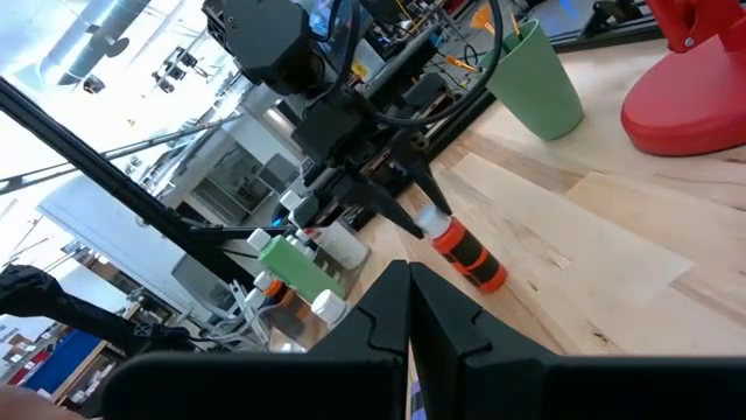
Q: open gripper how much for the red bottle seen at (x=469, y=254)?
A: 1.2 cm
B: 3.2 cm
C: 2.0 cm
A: B
